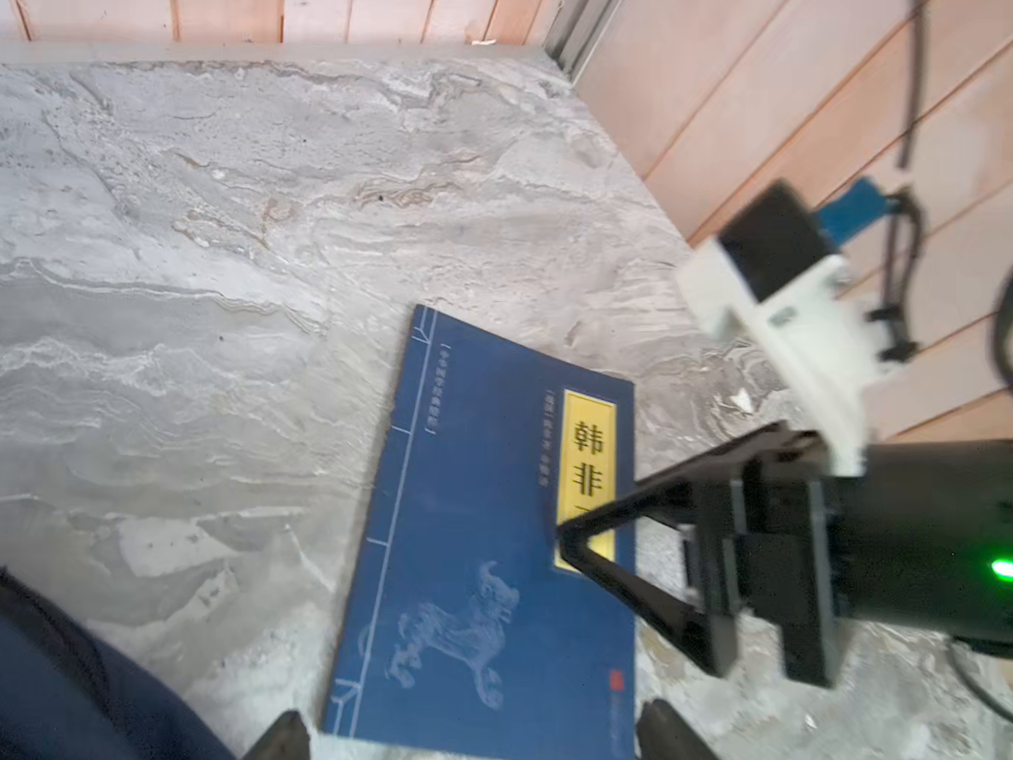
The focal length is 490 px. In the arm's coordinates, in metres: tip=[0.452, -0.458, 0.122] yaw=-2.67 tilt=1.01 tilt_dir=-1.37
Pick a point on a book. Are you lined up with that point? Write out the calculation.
Book: pixel (484, 656)
Spot straight below the gripper: (358, 731)
Gap right in the image: about 0.049 m
Gap up in the image: about 0.026 m
Image right, in the arm's axes = (cos(yaw), sin(yaw)) = (cos(-2.67), sin(-2.67)) = (-0.891, -0.454)
Image up, in the arm's axes = (-sin(yaw), cos(yaw)) = (0.454, -0.891)
Move = gap right * image right + gap up * image up = 0.049 * (-0.891, -0.454) + 0.026 * (0.454, -0.891) = (-0.032, -0.045) m
Target = tip + move = (0.452, -0.458) + (-0.032, -0.045) = (0.420, -0.503) m
Length of the move = sqrt((-0.032)^2 + (-0.045)^2) = 0.055 m
Lined up (within 0.02 m)? 0.055 >= 0.02, so no
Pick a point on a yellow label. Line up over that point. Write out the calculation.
Yellow label: pixel (587, 418)
Spot straight below the gripper: (358, 731)
Gap right in the image: about 0.109 m
Gap up in the image: about 0.141 m
Image right, in the arm's axes = (cos(yaw), sin(yaw)) = (cos(-2.67), sin(-2.67)) = (-0.891, -0.454)
Image up, in the arm's axes = (-sin(yaw), cos(yaw)) = (0.454, -0.891)
Move = gap right * image right + gap up * image up = 0.109 * (-0.891, -0.454) + 0.141 * (0.454, -0.891) = (-0.033, -0.175) m
Target = tip + move = (0.452, -0.458) + (-0.033, -0.175) = (0.419, -0.633) m
Length of the move = sqrt((-0.033)^2 + (-0.175)^2) = 0.178 m
Lined up before the move (within 0.02 m)? 0.178 >= 0.02, so no
